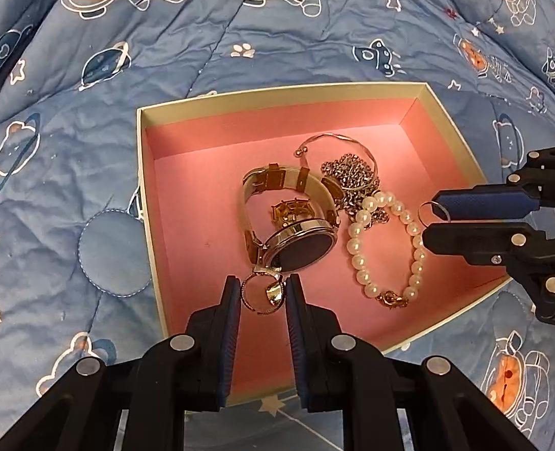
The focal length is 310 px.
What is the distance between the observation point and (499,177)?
23.7 centimetres

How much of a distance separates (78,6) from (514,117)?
424 millimetres

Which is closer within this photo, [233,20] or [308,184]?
[308,184]

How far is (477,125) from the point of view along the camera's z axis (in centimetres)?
25.3

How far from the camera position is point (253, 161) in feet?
0.657

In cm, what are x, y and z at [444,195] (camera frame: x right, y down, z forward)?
(8.9, -1.5, 14.8)

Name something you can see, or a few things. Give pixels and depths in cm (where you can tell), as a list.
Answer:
- gold watch [295, 234]: 14.5 cm
- silver ring [258, 299]
- pearl bracelet [387, 252]
- pink-lined open box [448, 125]: 18.5 cm
- bangle [349, 176]

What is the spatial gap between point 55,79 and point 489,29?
0.536m

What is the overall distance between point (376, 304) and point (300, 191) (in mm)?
84

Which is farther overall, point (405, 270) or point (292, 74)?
point (292, 74)

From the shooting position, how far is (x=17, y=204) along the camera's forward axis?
15.4cm

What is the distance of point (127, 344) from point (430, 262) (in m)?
0.193

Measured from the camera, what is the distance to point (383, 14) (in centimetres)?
27.3

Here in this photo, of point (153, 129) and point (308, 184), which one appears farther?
point (308, 184)

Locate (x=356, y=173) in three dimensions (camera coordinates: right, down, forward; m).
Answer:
(0.054, -0.034, 0.204)

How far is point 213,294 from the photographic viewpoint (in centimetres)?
16.5

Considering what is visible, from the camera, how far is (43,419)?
45 millimetres

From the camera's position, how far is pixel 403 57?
0.920ft
